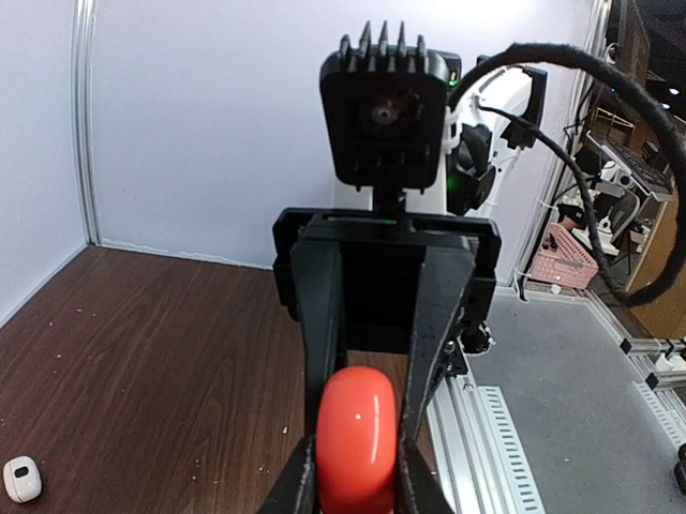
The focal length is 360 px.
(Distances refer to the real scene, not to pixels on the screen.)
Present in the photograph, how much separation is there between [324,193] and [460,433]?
0.49 meters

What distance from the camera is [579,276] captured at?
2.742 feet

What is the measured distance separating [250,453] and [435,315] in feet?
1.12

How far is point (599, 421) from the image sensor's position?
1.488 ft

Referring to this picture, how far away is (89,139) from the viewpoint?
616 mm

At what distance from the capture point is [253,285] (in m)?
0.66

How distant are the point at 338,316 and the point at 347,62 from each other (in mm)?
82

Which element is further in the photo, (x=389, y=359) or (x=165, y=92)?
(x=165, y=92)

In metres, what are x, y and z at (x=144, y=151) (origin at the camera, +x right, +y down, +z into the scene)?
(-0.434, -0.244, 0.642)

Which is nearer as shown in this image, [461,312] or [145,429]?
[461,312]

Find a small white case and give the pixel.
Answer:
[21,479]

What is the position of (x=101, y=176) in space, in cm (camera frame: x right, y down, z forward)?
(-56.5, -20.8, 66.2)

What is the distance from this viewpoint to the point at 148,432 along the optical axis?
0.35m

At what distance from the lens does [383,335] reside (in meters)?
0.17

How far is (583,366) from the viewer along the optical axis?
57.1 centimetres

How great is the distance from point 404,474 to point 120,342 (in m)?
0.54

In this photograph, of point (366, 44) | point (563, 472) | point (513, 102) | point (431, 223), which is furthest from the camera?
point (563, 472)

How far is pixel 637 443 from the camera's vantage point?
1.339 feet
